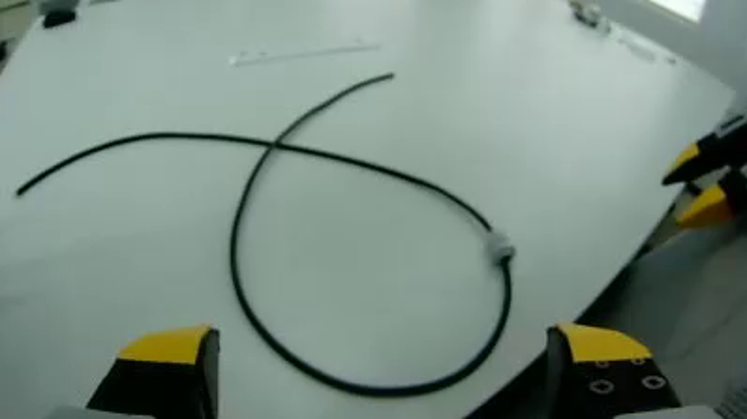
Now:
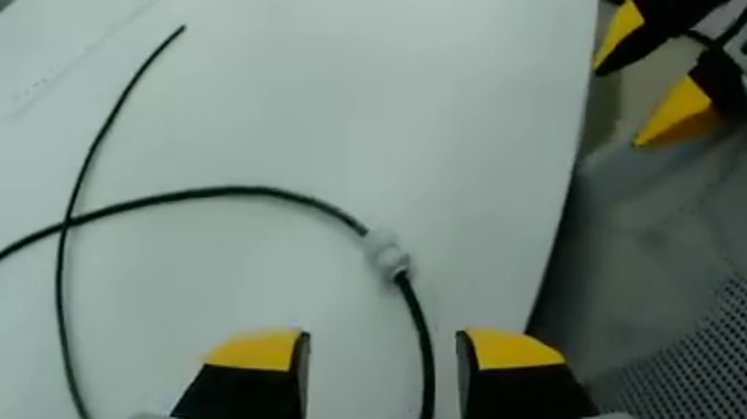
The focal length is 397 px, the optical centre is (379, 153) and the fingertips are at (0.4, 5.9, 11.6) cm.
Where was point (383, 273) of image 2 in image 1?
[495, 254]
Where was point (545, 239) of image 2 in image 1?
[601, 283]
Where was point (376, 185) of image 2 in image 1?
[506, 213]
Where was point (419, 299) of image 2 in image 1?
[511, 278]
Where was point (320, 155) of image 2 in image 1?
[475, 182]
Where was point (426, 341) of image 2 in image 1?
[508, 301]
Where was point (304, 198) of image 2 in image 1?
[457, 199]
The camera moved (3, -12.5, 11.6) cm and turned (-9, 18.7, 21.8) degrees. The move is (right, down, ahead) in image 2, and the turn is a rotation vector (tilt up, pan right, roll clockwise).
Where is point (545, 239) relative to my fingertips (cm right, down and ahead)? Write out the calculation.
In image 1: (601, 283)
Lens distortion: too large to triangulate
Depth by eye: about 25.1 cm
Right of the camera: about 11.3 cm
Down from the camera: about 5.9 cm
From the fingertips = (right, down, depth) - fingertips = (11.3, 5.9, 25.1) - (0.4, 5.9, 11.6) = (10.9, 0.0, 13.5) cm
Is that point where the fingertips would close? no
